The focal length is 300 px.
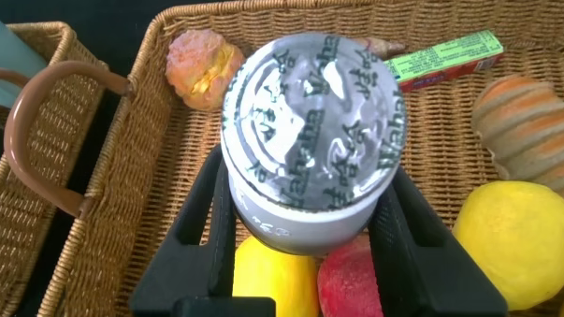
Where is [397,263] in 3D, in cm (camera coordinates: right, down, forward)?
(3.5, 3.2, 9.3)

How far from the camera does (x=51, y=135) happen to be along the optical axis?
292 millimetres

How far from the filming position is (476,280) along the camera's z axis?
8.1cm

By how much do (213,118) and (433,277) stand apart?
0.859 feet

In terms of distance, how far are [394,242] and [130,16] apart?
443mm

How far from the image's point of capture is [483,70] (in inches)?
11.24

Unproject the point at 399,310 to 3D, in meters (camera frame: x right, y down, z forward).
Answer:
(0.035, 0.046, 0.090)

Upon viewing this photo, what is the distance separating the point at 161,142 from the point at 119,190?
2.69 inches

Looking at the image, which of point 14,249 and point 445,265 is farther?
point 14,249

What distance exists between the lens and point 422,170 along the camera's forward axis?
0.843 feet

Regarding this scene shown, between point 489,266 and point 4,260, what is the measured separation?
1.203 feet

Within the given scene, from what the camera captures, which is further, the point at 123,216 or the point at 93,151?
the point at 93,151

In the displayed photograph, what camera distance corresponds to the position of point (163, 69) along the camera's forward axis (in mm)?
296

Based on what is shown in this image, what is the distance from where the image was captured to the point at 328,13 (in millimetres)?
280

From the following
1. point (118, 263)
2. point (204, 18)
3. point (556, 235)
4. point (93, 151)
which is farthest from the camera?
point (93, 151)

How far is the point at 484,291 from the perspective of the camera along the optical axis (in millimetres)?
79

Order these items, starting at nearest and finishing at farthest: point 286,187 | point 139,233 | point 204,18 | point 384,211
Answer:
point 286,187, point 384,211, point 139,233, point 204,18

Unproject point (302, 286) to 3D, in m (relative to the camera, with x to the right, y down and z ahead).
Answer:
(0.012, 0.076, 0.180)

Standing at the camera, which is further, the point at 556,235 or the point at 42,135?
the point at 42,135

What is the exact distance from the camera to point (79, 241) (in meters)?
0.207

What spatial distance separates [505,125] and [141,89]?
0.295 m

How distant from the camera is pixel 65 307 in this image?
195 mm
